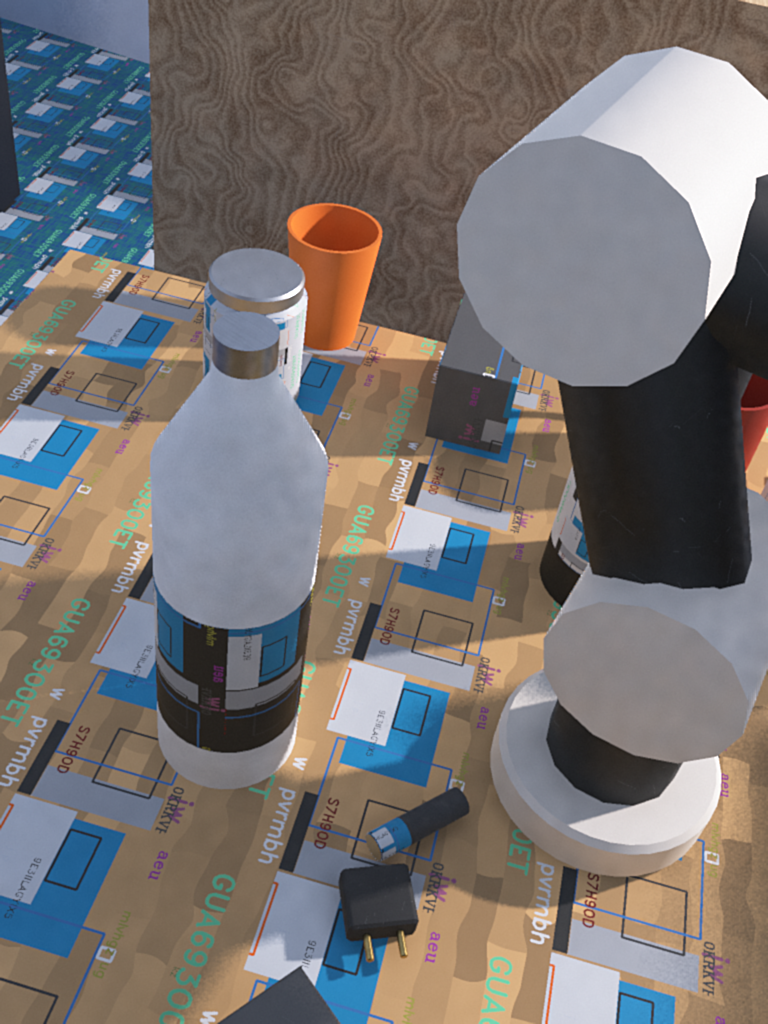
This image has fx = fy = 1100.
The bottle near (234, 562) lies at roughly 533 millimetres from the camera.
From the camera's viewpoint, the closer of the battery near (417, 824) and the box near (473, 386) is the battery.
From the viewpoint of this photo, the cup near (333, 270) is 940 millimetres away.
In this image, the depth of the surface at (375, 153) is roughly 1185 millimetres.
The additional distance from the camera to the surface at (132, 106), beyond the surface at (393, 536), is 2332 millimetres.
